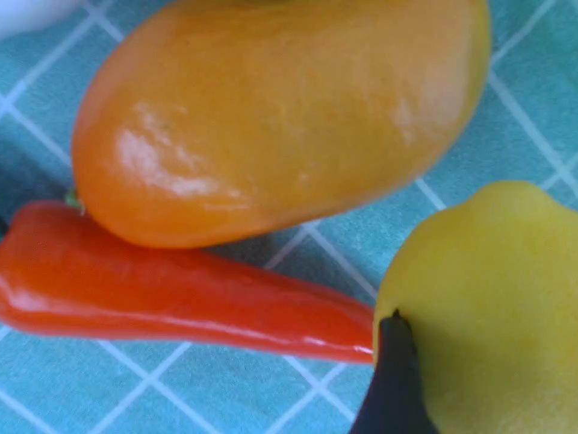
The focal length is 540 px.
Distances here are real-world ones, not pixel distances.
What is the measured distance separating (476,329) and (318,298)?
81 millimetres

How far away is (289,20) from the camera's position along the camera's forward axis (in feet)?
0.43

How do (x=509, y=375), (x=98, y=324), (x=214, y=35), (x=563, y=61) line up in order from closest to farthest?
1. (x=509, y=375)
2. (x=214, y=35)
3. (x=98, y=324)
4. (x=563, y=61)

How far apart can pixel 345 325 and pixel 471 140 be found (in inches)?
3.15

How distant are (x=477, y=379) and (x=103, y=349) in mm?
142

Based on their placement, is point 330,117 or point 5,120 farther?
point 5,120

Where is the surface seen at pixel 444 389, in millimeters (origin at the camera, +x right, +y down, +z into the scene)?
(30, 33, 103)

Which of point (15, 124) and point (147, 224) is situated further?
point (15, 124)

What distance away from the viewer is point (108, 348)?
19.9 cm

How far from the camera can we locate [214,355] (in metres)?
0.20

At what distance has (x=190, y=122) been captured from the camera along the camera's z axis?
0.13m

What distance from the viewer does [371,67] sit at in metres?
0.13

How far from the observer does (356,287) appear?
202 millimetres

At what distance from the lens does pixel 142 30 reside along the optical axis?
0.457ft

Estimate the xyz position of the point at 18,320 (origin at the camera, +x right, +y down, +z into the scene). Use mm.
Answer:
(-74, 29, 155)

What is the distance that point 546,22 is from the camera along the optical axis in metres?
0.19

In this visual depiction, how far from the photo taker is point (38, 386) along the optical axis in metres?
0.20

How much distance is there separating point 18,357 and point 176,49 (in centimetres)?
12.9

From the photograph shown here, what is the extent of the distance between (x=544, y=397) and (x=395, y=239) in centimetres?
10.6

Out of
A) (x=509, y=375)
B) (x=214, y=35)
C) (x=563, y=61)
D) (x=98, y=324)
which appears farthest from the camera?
(x=563, y=61)

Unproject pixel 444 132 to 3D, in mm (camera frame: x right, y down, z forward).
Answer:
(43, -23, 148)

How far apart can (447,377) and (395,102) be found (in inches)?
2.73

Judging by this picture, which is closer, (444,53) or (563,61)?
(444,53)
